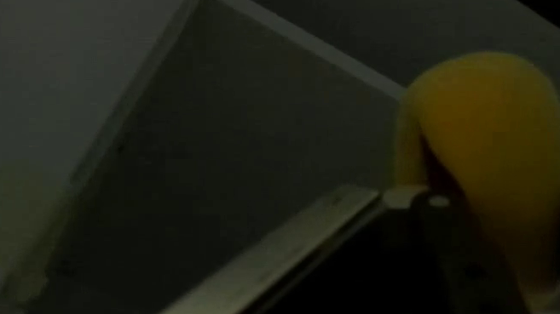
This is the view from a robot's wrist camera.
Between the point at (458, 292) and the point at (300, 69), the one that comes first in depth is the point at (458, 292).
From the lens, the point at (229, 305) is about 0.101 m away.
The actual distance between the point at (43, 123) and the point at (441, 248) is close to 0.109 m.
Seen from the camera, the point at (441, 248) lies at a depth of 0.110 m.
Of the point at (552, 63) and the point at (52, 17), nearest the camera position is the point at (52, 17).
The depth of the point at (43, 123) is 0.170 m.
